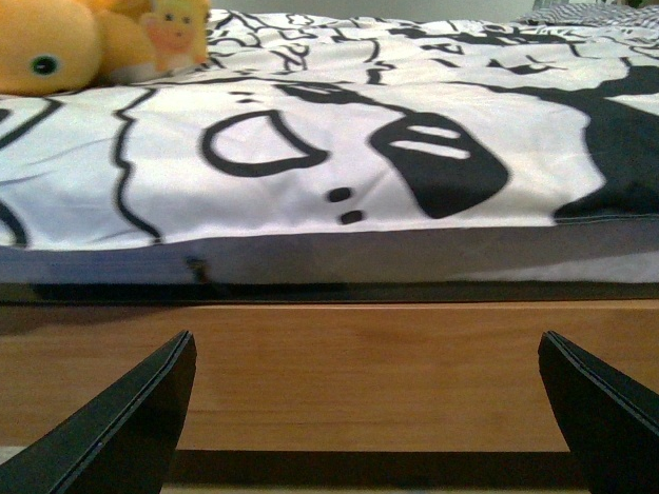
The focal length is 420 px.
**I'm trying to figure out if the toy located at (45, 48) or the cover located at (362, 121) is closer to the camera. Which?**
the cover

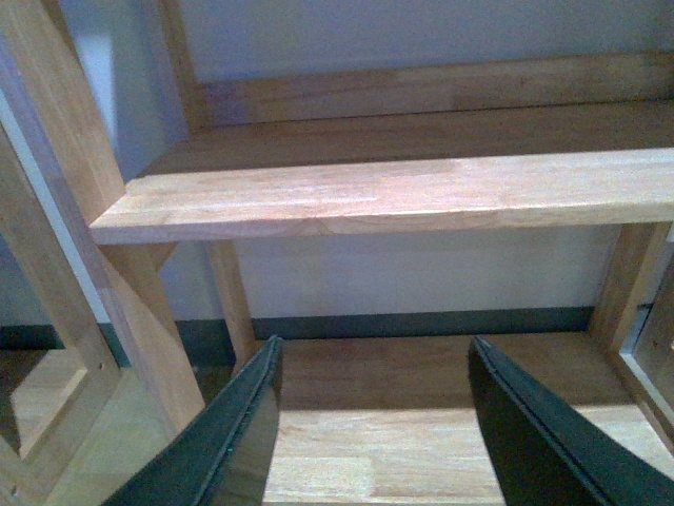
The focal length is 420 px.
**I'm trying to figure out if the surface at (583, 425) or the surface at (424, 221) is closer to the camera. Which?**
the surface at (583, 425)

